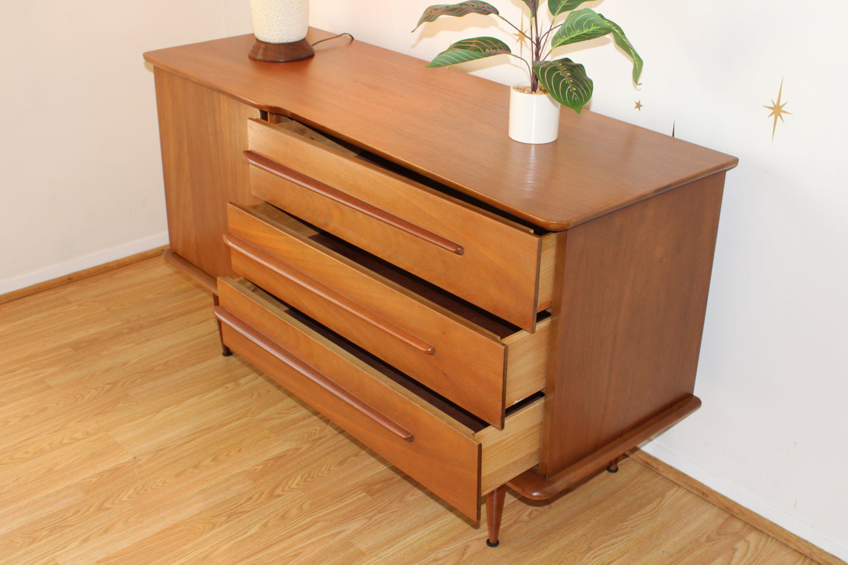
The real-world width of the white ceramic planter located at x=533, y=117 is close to 0.13 m.
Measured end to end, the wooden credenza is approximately 1.34 m.
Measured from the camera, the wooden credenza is 2.67 m away.
